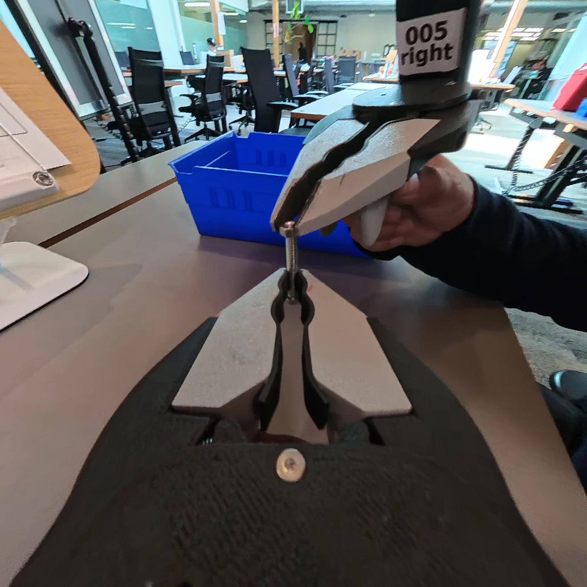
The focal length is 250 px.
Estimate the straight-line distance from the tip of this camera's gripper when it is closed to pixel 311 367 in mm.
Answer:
86

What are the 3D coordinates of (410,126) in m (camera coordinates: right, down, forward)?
(0.064, -0.091, 0.134)

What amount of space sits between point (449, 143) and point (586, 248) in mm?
233

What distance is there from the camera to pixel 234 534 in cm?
4.1

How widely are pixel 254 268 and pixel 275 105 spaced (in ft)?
6.59

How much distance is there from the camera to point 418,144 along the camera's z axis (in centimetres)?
11.9

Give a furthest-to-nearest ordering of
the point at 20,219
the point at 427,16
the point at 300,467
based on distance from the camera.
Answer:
1. the point at 20,219
2. the point at 427,16
3. the point at 300,467

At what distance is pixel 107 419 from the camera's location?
18.1 centimetres

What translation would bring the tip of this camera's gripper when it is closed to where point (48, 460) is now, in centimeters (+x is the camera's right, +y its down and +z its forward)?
(-16.1, 12.4, 1.0)

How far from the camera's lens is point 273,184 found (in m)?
0.29

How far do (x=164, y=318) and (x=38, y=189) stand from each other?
143mm

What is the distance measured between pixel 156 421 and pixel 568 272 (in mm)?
351

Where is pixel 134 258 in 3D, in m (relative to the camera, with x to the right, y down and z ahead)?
(-0.211, -0.046, 0.327)

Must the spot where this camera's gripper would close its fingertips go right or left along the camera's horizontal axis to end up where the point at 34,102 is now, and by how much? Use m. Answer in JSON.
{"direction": "left", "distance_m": 0.235}

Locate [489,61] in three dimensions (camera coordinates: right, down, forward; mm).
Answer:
(3590, -4246, 4515)

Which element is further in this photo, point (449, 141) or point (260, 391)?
point (449, 141)

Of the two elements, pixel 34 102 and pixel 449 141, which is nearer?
pixel 449 141

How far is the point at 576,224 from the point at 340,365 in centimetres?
323.2

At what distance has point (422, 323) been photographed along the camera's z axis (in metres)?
0.26

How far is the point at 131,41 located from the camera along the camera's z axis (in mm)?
4722

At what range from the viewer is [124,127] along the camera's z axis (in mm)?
705

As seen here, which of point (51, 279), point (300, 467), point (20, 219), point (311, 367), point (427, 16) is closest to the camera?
point (300, 467)

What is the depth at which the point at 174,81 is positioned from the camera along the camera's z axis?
2865mm

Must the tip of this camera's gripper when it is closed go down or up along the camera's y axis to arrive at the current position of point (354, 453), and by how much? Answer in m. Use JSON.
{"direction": "down", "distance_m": 0.048}

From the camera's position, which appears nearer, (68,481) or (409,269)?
(68,481)

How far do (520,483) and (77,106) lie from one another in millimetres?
986

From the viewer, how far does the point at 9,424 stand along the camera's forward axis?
0.18 meters
